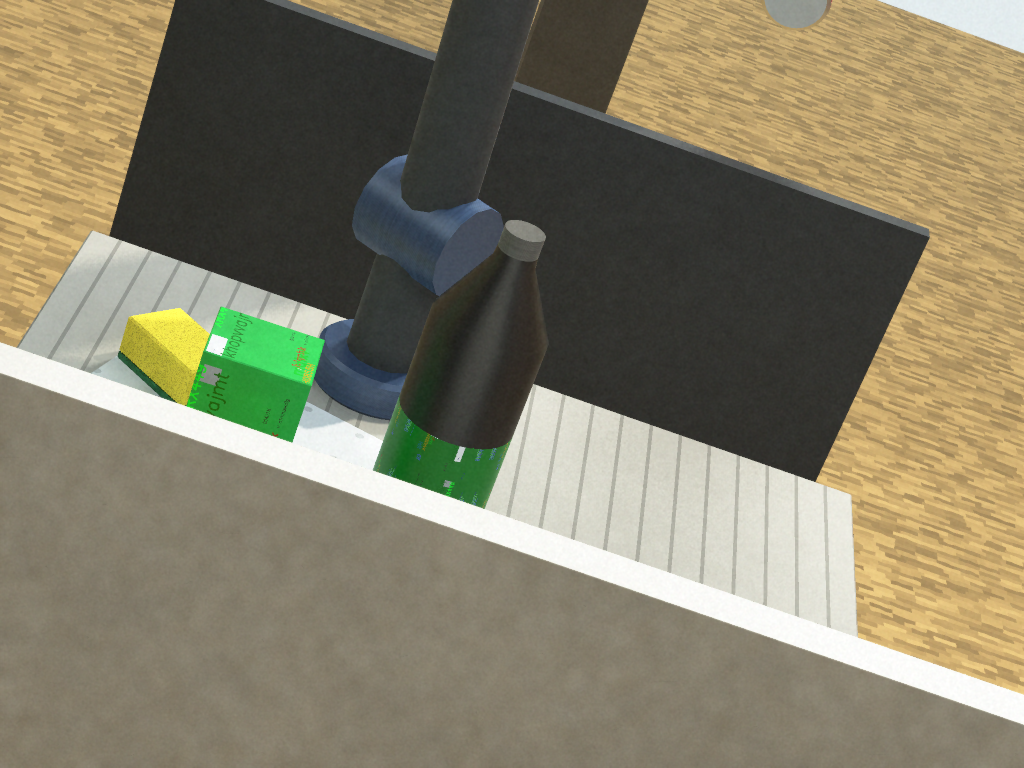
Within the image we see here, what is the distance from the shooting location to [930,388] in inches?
171.20

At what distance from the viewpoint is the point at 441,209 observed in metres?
1.938

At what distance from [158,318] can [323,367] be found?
0.149 m

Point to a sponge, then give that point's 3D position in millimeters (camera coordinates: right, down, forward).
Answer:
(164,351), at (-278, -26, 1917)

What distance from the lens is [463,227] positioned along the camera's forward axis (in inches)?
76.08

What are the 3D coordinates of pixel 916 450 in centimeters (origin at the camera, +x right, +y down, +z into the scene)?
(69.6, 11.4, 411.6)

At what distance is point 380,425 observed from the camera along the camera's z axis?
2006mm

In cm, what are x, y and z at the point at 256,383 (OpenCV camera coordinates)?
(-17.5, 0.0, 163.5)

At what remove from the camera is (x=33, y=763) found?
93.7 centimetres

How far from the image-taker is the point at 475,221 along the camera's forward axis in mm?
1942

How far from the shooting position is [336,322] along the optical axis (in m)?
2.059

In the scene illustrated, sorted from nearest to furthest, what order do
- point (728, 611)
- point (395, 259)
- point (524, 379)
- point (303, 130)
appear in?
point (728, 611) < point (524, 379) < point (395, 259) < point (303, 130)

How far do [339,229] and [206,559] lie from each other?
1466 mm

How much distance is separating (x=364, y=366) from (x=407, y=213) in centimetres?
14.5

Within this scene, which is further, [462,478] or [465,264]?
[465,264]

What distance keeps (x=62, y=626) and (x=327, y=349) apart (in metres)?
1.117

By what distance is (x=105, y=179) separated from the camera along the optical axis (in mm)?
3986

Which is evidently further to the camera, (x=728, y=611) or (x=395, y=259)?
(x=395, y=259)
